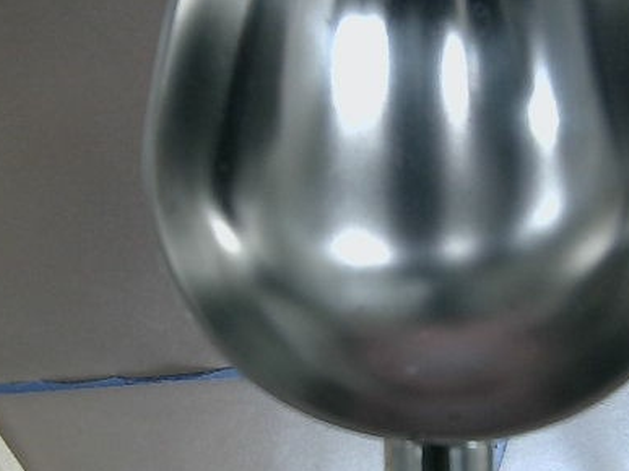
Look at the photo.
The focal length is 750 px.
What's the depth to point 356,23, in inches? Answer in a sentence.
It's roughly 3.2 inches from the lens.
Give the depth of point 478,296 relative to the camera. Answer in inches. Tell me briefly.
Approximately 3.3 inches.
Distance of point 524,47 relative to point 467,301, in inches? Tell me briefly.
Just about 1.1 inches.
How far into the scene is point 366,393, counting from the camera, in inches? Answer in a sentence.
The depth is 3.4 inches.
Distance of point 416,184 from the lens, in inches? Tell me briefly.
Approximately 3.2 inches.
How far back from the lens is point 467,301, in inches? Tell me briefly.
3.3 inches.
